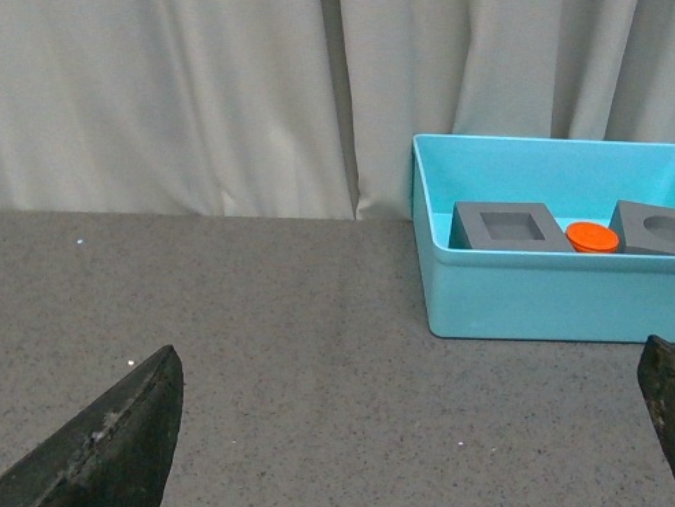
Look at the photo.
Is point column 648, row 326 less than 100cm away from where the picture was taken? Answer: Yep
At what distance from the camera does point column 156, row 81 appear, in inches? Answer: Approximately 22.8in
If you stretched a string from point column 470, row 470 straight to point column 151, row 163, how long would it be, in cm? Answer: Approximately 46.4cm
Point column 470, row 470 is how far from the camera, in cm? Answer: Approximately 37.3cm
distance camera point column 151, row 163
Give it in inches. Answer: Approximately 24.5in
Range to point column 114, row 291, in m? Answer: Approximately 0.541m
